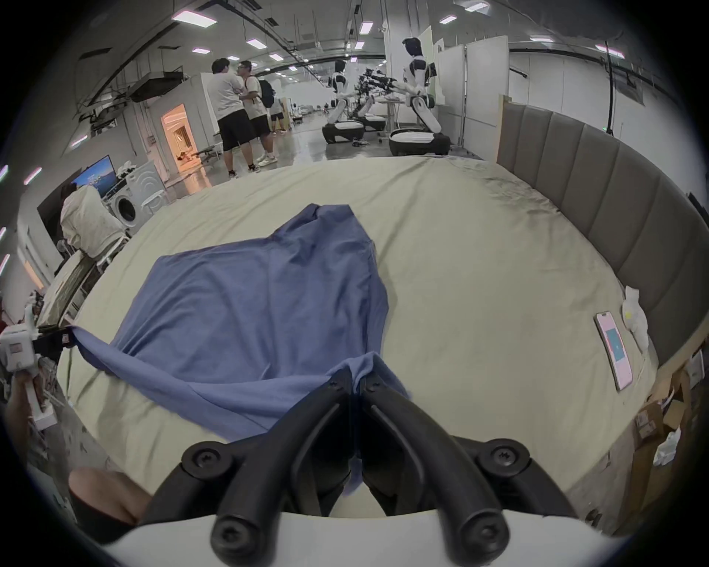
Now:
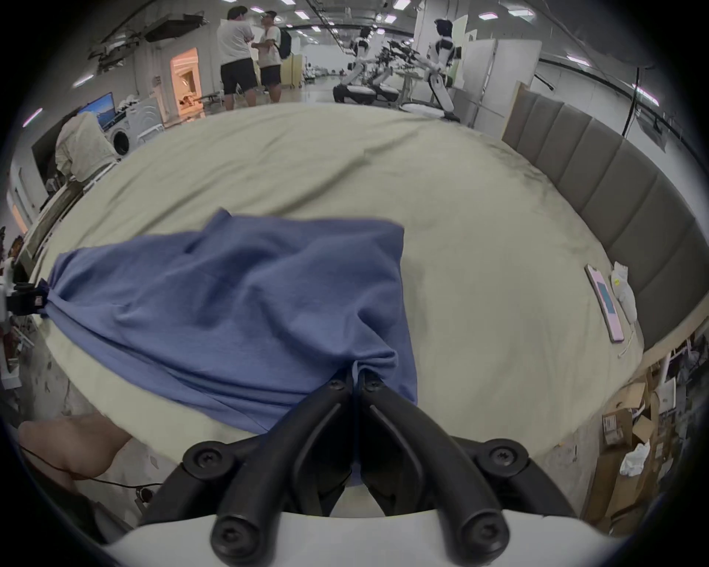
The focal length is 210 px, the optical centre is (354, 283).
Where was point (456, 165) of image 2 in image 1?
[462, 240]
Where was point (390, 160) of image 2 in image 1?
[397, 260]
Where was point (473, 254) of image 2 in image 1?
[480, 373]
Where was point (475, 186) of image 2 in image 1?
[483, 268]
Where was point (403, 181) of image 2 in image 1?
[413, 294]
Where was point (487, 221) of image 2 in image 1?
[495, 320]
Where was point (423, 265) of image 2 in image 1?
[436, 402]
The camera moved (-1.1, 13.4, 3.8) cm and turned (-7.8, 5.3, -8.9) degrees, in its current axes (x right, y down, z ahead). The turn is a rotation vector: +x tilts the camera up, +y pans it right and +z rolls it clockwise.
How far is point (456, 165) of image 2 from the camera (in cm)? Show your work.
Match in image 1: (462, 240)
Lens distortion: too large to triangulate
Depth by eye ≈ 35.9 cm
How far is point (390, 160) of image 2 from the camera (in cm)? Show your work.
Match in image 1: (397, 260)
Lens distortion: too large to triangulate
Depth by eye ≈ 32.4 cm
